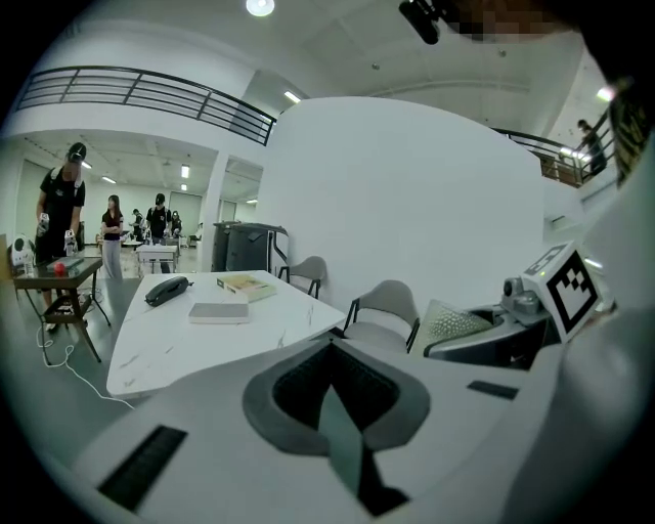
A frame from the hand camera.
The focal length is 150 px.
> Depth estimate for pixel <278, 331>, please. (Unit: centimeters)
around 41.5 cm
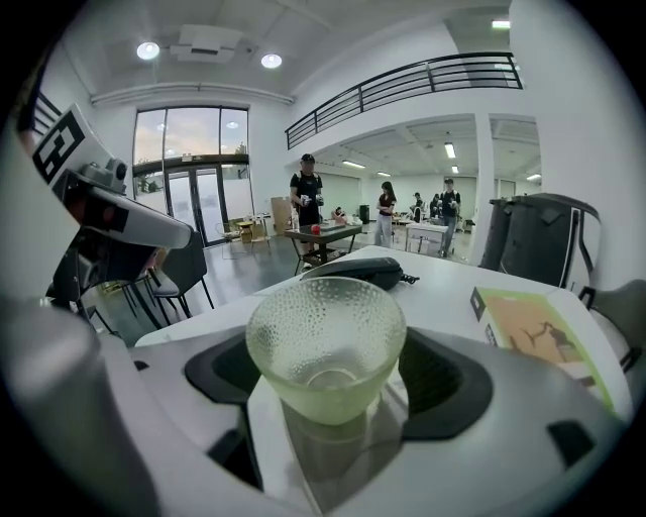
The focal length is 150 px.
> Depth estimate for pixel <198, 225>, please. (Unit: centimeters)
around 377.8 cm
